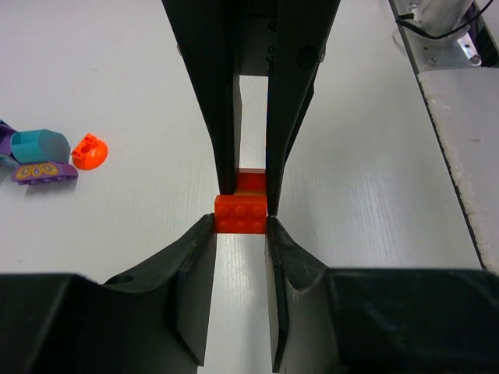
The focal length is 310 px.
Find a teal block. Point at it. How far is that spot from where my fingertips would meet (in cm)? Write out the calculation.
Where the fingertips would meet: pixel (239, 224), depth ~ 14.9 cm
Teal block: pixel (37, 146), depth ~ 33.9 cm
Forward = object depth - fingertip depth = 33.9 - 14.9 = 19.0 cm
Right of the fingertips ~ -23.6 cm
Down from the fingertips ~ -6.7 cm
Straight-line distance = sqrt(forward**2 + right**2 + down**2) = sqrt(19.0**2 + (-23.6)**2 + (-6.7)**2) = 31.0 cm
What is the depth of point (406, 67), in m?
0.443
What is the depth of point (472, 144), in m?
0.379
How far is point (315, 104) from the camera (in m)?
0.420
